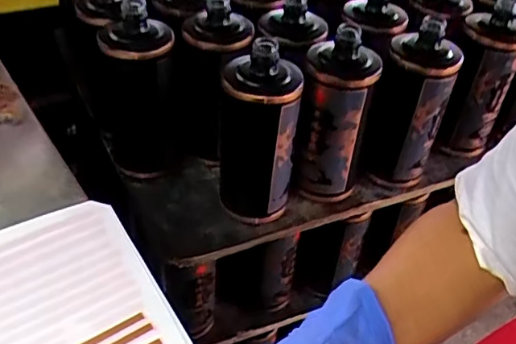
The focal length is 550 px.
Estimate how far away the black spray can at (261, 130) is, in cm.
58.7
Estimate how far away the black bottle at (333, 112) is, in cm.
61.9
